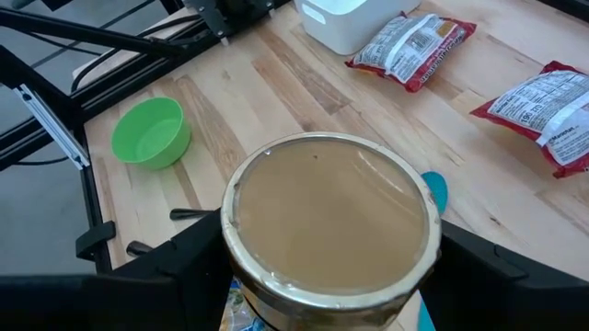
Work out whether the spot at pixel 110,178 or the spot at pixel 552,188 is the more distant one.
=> spot at pixel 110,178
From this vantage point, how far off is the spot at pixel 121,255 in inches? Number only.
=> 15.9
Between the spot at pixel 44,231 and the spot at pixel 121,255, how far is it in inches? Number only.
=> 62.9
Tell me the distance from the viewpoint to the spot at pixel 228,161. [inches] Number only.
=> 17.2
